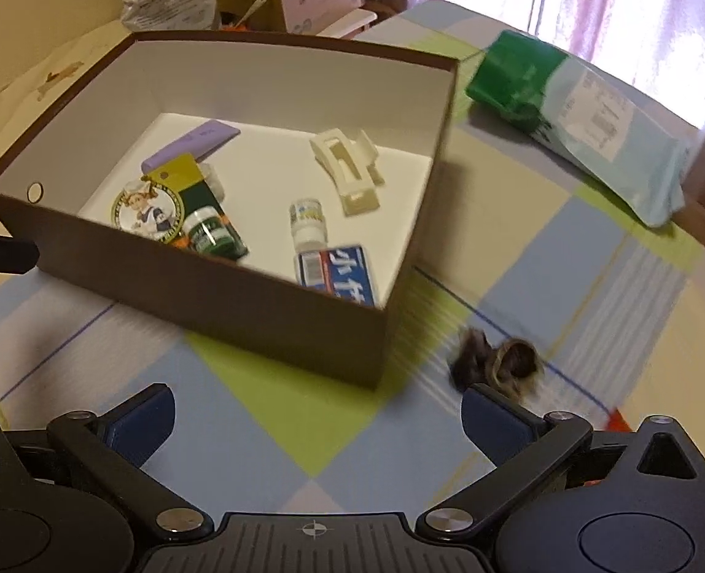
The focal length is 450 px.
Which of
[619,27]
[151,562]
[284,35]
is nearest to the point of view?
[151,562]

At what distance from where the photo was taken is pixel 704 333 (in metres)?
0.33

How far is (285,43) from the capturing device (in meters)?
0.37

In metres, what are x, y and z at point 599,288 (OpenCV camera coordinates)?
(0.213, 0.002, 0.355)

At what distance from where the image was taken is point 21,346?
0.33 m

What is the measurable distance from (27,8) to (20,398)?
1.47 m

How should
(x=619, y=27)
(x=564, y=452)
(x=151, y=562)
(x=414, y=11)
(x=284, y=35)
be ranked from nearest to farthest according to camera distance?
(x=151, y=562) < (x=564, y=452) < (x=284, y=35) < (x=414, y=11) < (x=619, y=27)

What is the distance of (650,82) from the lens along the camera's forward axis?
1.16 m

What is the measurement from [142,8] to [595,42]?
137.4cm

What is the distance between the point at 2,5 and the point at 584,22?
1903 millimetres

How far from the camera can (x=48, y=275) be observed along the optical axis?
0.37 metres

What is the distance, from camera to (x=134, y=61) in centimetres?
41.2

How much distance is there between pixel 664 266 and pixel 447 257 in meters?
0.22

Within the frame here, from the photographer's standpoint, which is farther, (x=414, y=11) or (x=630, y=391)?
(x=414, y=11)

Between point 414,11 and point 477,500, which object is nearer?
point 477,500

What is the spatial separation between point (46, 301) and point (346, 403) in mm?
285

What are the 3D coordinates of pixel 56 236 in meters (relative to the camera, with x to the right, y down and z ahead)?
(-0.217, -0.036, 0.287)

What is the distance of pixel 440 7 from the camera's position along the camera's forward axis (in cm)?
62.5

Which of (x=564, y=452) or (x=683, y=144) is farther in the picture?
(x=683, y=144)

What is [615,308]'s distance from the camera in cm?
34.4

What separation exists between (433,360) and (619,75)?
1.45 m

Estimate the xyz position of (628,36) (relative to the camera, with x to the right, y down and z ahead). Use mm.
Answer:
(898, -778, 1107)

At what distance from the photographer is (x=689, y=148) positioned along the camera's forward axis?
0.39 m
